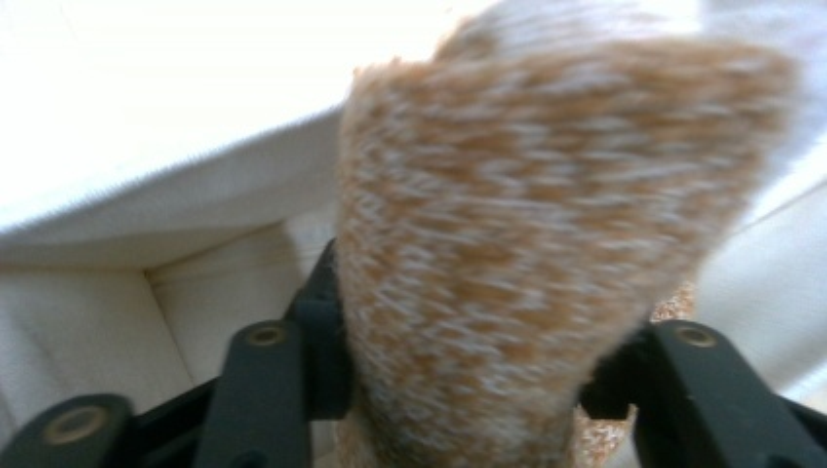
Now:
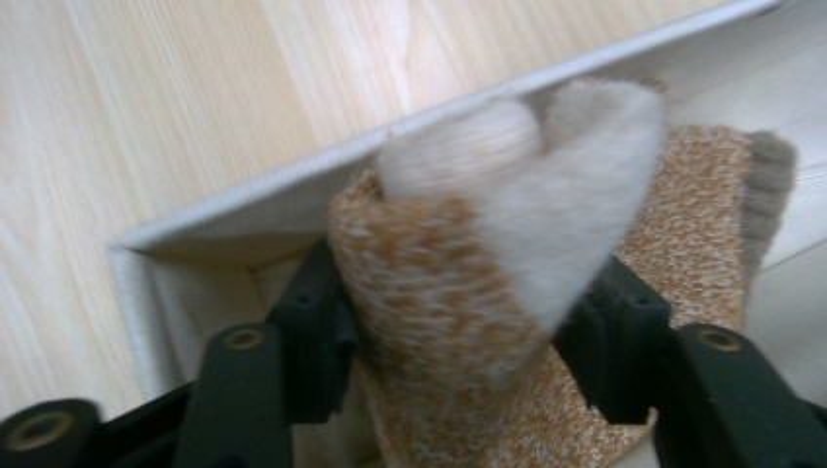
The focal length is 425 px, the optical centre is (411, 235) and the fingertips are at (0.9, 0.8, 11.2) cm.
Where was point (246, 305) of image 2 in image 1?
[142, 324]
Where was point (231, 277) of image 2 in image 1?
[118, 284]
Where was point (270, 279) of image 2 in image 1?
[177, 284]
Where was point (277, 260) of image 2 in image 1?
[187, 257]
